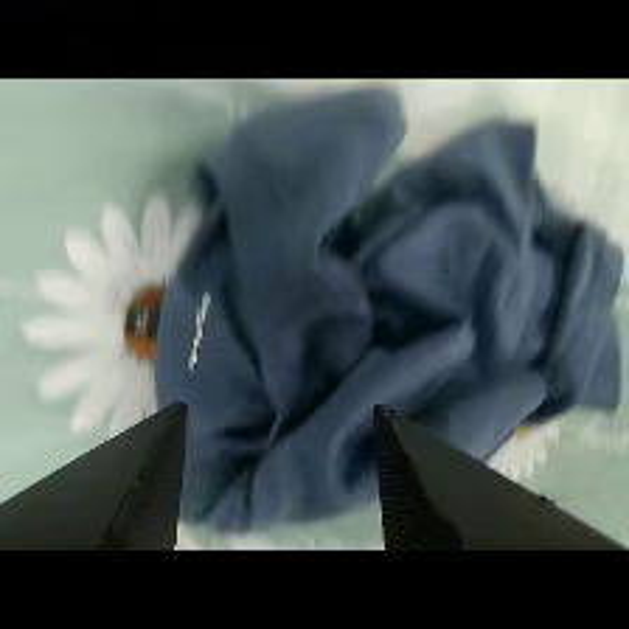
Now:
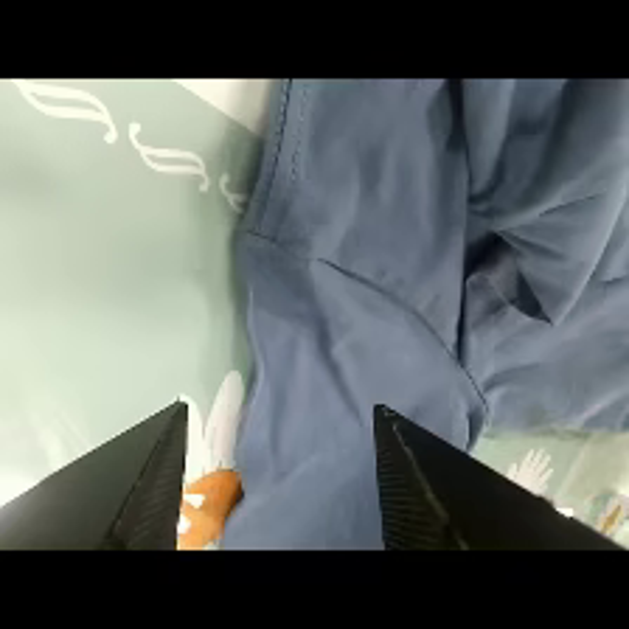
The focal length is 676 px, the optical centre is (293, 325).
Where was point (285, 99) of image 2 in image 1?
out of view
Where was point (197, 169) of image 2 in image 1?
out of view
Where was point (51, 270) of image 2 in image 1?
out of view
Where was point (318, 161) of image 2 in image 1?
out of view
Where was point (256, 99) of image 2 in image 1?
out of view
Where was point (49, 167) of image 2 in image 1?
out of view
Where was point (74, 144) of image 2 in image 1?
out of view
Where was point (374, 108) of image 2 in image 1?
out of view
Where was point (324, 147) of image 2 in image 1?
out of view
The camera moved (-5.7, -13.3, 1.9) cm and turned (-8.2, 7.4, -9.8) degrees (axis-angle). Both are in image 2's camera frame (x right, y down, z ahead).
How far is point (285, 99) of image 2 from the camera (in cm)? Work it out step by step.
Same point in image 1: out of view, so can't triangulate
Depth ≈ 21.1 cm
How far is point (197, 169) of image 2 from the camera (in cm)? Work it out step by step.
Same point in image 1: out of view, so can't triangulate
Depth ≈ 20.1 cm
